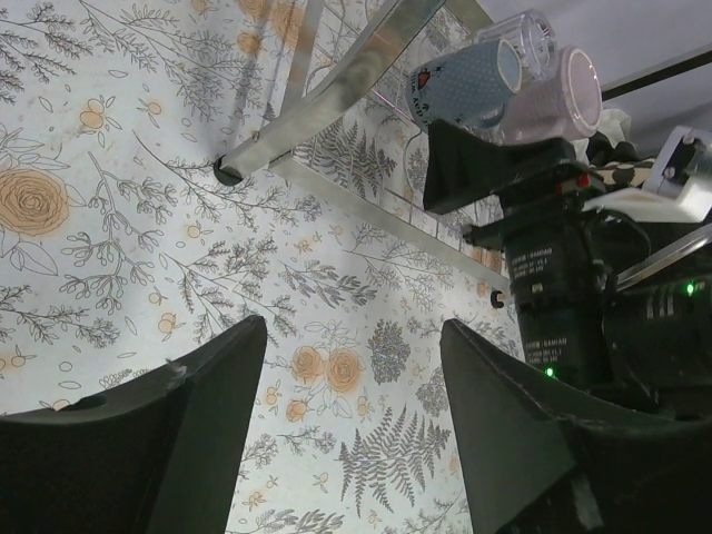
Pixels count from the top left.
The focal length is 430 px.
Q: To slide the grey-blue cup toward the centre of the photo, which side of it should you push on, left or right?
Options: left | right
A: right
Q: If the camera were rotated 180 degrees about its viewing axis, would the grey-blue cup appear to the left of the gripper?
Options: yes | no
A: yes
Q: To get the floral cloth seen at <135, 258> more centred, should the arm rotate the camera a bit left?
Options: no | yes
A: yes
Q: Should the camera swing left or right to carry the floral cloth seen at <135, 258> away from the centre of the view?
Options: right | left
A: right
